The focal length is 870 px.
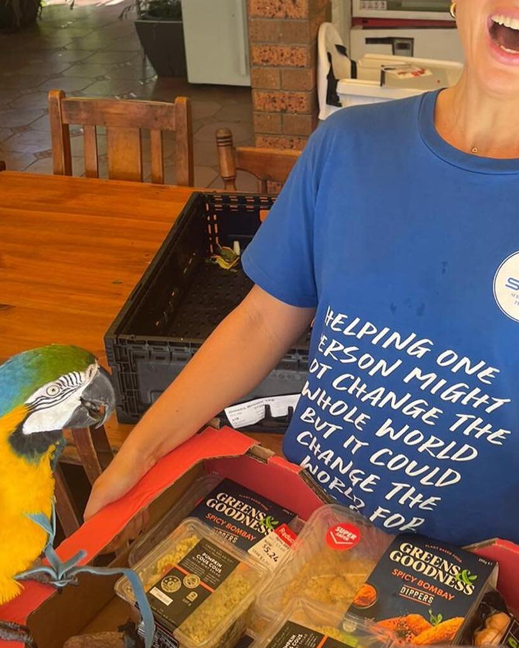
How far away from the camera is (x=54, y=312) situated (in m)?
1.79

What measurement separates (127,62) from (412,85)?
154 inches

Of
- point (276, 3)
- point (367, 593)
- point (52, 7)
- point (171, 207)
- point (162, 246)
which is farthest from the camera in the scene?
point (52, 7)

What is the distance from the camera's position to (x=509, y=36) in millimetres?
942

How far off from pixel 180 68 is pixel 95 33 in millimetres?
1618

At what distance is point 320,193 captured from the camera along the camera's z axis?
110 centimetres

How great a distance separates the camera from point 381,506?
109cm

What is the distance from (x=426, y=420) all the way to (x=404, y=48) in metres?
3.77

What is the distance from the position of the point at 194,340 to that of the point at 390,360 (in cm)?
41

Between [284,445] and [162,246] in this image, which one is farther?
[162,246]

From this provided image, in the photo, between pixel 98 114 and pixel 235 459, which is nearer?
pixel 235 459

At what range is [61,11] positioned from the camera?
25.3ft

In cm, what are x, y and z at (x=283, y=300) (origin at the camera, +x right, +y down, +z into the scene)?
(3, -3, 118)

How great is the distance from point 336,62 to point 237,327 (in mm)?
1940

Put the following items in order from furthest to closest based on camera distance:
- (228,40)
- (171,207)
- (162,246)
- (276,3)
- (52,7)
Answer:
1. (52,7)
2. (228,40)
3. (276,3)
4. (171,207)
5. (162,246)

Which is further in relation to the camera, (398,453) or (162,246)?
(162,246)

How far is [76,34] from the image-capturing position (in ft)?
22.6

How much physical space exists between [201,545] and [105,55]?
5.84m

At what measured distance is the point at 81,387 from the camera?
36.3 inches

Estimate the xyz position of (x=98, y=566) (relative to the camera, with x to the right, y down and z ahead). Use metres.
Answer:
(-0.17, 0.26, 0.96)

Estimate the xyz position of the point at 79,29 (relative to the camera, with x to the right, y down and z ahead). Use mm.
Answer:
(-1470, -2417, 7056)

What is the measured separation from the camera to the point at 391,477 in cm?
107

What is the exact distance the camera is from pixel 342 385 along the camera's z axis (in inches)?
42.4
